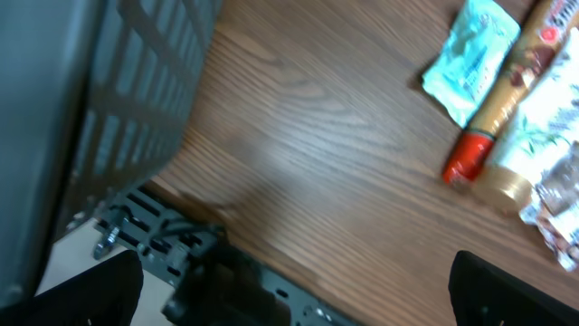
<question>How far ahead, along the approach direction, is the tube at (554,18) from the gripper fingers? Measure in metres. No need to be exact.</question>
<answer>0.30 metres</answer>
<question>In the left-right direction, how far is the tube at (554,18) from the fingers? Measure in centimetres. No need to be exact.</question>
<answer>right: 30 centimetres</answer>
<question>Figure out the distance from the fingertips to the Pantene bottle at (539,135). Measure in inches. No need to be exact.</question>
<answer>13 inches</answer>
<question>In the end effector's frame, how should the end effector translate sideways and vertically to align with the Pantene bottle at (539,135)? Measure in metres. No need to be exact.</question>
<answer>right: 0.26 metres, then down: 0.03 metres</answer>
